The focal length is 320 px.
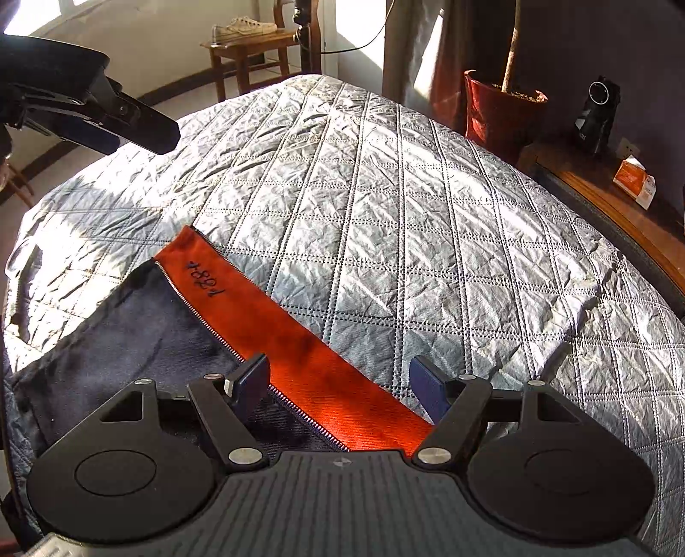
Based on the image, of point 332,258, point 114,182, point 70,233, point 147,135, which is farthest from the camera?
point 114,182

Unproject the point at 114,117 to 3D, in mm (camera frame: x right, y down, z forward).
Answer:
(-91, -69, 90)

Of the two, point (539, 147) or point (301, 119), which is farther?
point (539, 147)

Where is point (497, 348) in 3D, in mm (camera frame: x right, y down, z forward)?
(114, 44, 214)

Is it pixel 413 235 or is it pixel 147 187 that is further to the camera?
pixel 147 187

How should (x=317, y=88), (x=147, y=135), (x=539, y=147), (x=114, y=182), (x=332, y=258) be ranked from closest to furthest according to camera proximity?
(x=147, y=135) → (x=332, y=258) → (x=114, y=182) → (x=317, y=88) → (x=539, y=147)

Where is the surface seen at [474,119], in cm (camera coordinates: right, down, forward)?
(37.8, -48.5, 76.9)

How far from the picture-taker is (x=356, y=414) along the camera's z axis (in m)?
0.18

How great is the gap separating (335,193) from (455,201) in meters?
0.12

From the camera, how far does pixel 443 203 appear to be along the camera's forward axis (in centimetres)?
30.8

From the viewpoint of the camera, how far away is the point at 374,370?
208 mm

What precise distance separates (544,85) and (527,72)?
76mm

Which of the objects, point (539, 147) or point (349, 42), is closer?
point (539, 147)

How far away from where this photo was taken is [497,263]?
0.857 feet

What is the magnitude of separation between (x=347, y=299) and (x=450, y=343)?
0.08 metres

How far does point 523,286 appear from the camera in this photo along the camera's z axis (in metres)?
0.25

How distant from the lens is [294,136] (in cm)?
39.0

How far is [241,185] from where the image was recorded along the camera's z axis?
1.080 feet

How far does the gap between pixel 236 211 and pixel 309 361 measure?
18.2 centimetres

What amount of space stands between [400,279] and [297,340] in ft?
0.32

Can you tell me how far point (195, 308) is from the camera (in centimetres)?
23.1

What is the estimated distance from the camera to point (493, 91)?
25.42 inches

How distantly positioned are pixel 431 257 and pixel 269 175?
0.663ft
